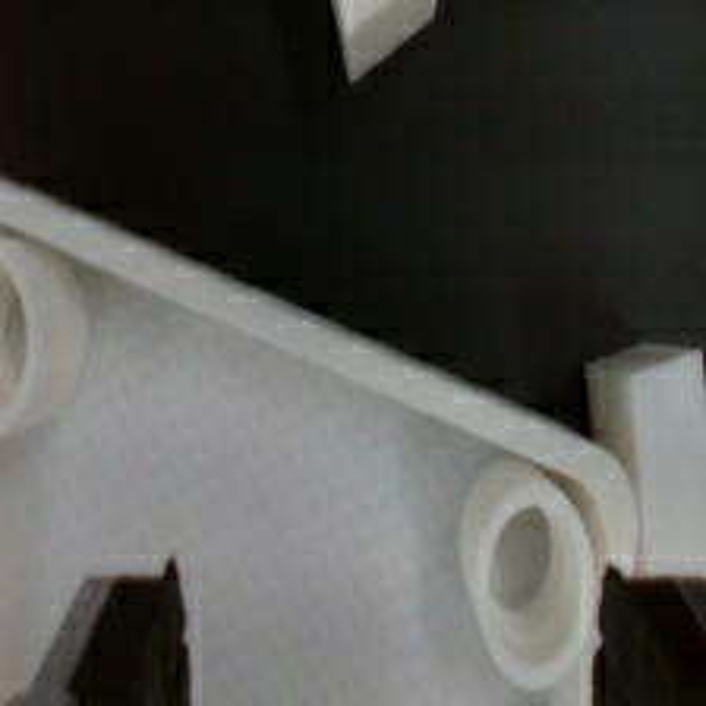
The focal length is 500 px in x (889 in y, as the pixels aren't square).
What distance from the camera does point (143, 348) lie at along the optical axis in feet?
0.56

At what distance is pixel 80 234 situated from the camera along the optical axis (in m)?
0.14

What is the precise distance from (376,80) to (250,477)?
8.7 cm

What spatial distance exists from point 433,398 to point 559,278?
0.180 ft

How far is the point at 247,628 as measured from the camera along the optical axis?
170 millimetres

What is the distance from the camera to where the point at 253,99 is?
0.17 metres

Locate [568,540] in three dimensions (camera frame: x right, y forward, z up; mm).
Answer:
(61, 144, -31)

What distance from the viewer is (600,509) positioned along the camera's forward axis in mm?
142

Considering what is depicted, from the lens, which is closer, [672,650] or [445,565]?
[672,650]

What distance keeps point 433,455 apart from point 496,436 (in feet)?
0.09

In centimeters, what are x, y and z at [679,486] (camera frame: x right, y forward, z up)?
(8.9, 13.8, -2.2)

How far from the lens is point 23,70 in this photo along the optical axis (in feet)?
0.56

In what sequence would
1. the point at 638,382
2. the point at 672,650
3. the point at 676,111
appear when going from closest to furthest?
the point at 672,650 → the point at 638,382 → the point at 676,111

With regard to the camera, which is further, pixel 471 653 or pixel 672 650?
pixel 471 653

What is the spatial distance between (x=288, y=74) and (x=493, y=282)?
79mm

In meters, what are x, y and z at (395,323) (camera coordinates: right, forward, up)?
(0.013, 0.168, 0.005)

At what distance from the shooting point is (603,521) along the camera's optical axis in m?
0.14

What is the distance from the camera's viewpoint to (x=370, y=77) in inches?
6.57

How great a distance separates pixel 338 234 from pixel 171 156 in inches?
2.32

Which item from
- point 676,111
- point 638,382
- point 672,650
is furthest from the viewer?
point 676,111

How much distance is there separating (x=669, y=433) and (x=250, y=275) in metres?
0.13

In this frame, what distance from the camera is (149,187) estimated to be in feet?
0.56
